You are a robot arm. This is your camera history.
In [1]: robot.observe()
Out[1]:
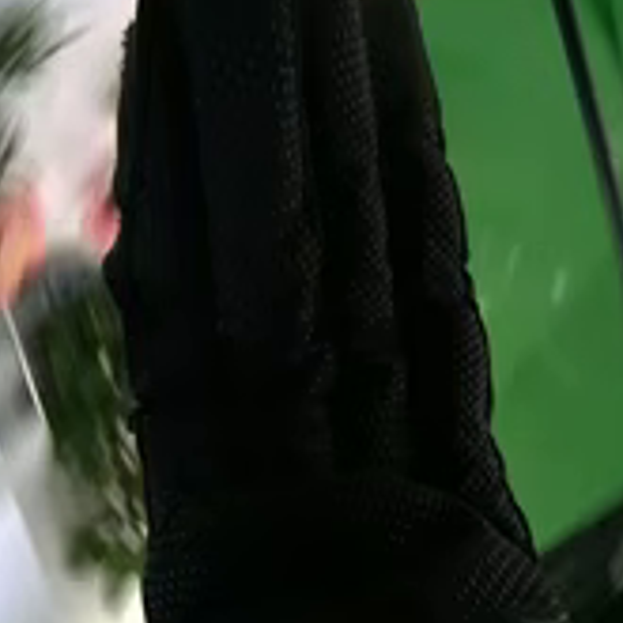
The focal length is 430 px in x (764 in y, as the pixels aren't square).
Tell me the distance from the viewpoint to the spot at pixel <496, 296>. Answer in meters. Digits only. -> 1.33
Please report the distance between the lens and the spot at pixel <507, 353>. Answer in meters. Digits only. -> 1.34
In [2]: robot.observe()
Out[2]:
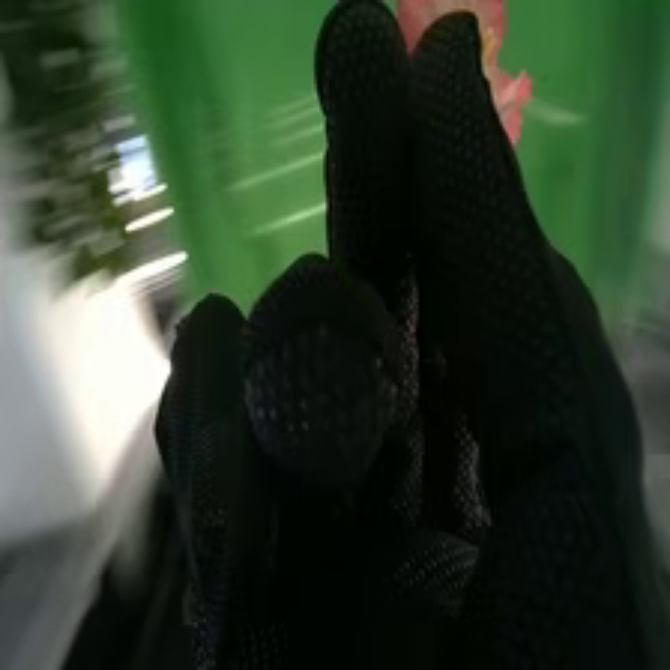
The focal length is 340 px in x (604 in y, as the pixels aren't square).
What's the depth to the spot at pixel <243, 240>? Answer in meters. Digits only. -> 1.36
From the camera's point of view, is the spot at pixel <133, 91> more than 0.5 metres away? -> yes
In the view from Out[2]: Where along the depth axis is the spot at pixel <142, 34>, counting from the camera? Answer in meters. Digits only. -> 1.15
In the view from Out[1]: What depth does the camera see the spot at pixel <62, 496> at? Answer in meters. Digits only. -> 2.66
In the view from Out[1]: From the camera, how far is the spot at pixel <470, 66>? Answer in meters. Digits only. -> 1.25
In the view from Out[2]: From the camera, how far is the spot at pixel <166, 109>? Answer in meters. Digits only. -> 1.22
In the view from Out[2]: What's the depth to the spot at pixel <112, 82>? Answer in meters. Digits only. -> 2.31
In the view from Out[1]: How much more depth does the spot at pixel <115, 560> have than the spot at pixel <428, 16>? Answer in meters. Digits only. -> 1.64
